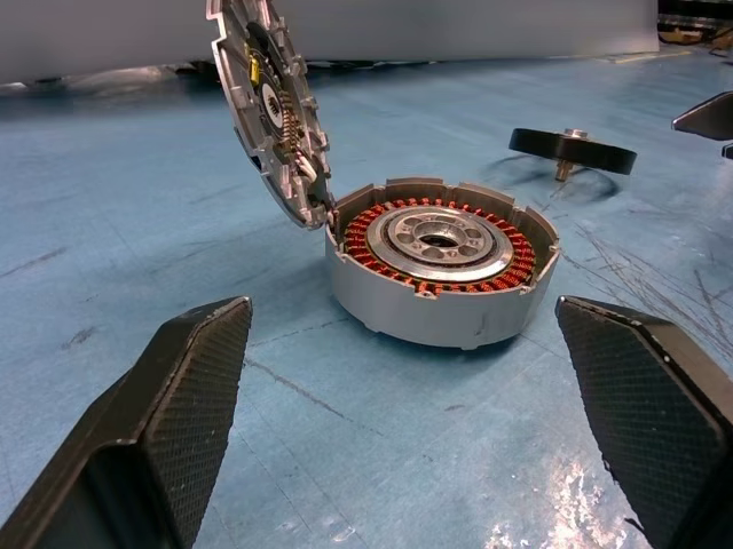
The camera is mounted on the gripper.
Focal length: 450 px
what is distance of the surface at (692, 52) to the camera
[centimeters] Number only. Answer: 102.3
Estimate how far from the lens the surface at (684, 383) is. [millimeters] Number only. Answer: 66
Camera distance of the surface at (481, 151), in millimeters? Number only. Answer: 373
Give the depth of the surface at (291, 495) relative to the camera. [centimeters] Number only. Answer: 12.4
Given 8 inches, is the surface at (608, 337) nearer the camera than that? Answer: Yes.
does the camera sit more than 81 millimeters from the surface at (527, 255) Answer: Yes.
